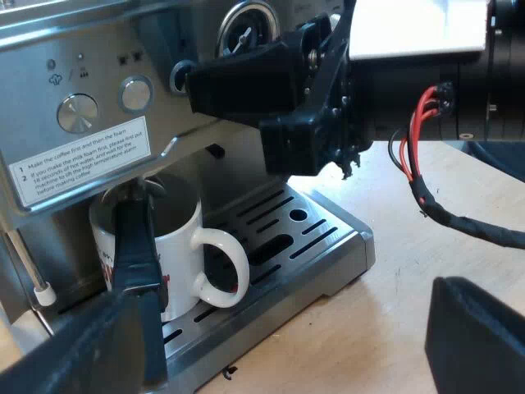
The estimated depth of the white instruction label from the camera is 23.5cm.
The overall length of the white instruction label works out to 6.7cm.
The espresso machine located at x=97, y=115 lies at a distance from the white instruction label located at x=53, y=171 of about 3.3cm.
Of the white mug and the espresso machine, the one nearer the lens is the espresso machine.
